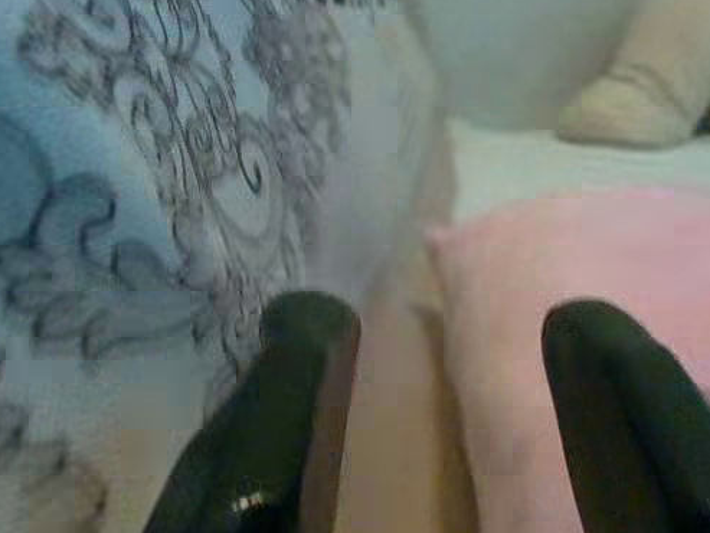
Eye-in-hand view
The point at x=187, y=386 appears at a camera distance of 13.6 centimetres.
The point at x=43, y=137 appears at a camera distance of 10.6 centimetres.
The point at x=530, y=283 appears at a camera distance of 25.8 centimetres.
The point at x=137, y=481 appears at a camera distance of 11.4 centimetres.
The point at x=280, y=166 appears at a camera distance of 22.8 centimetres.
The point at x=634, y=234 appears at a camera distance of 26.0 centimetres.
